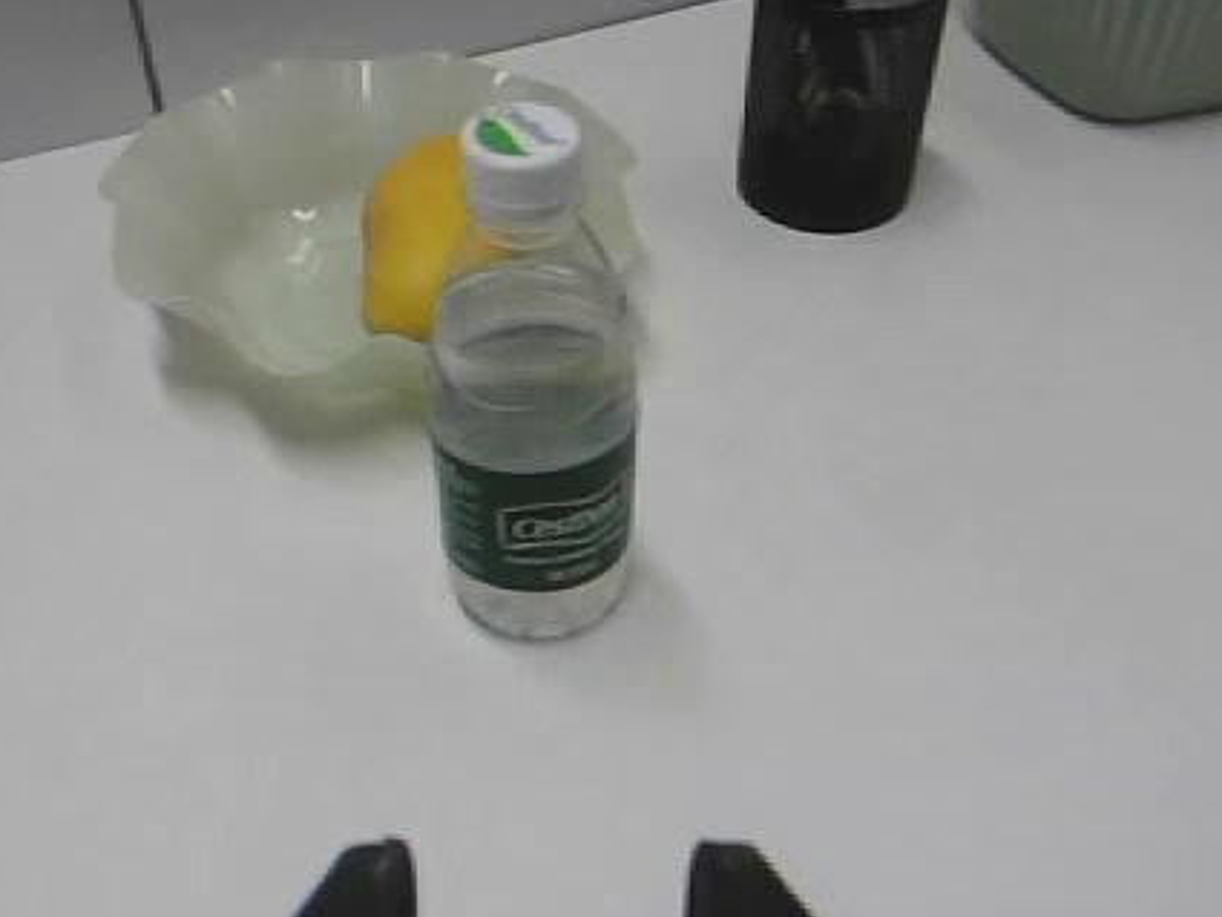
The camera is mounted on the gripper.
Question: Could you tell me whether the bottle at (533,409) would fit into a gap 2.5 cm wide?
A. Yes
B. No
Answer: B

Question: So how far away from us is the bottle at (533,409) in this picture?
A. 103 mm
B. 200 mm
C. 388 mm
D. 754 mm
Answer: C

